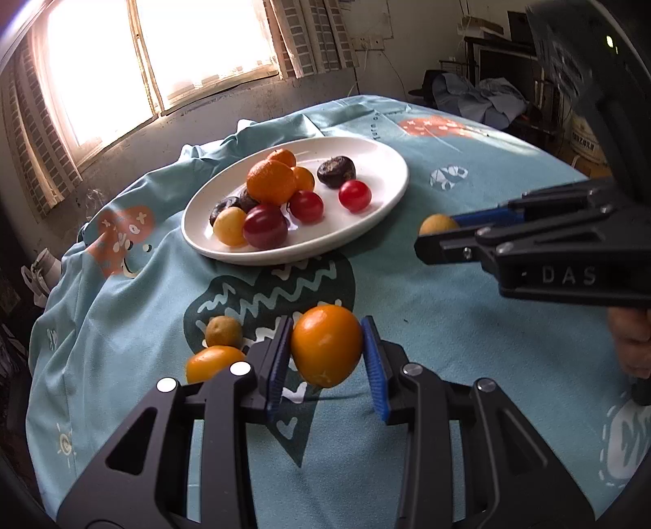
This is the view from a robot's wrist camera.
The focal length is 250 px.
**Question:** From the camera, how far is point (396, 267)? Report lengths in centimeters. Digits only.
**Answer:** 18.4

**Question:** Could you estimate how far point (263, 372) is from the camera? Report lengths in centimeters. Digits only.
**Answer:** 7.6

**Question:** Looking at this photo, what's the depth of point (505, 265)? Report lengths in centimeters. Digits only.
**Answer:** 6.8

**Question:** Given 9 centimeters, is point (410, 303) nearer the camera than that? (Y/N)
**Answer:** N

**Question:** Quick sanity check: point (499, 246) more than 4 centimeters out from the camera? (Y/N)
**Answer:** Y

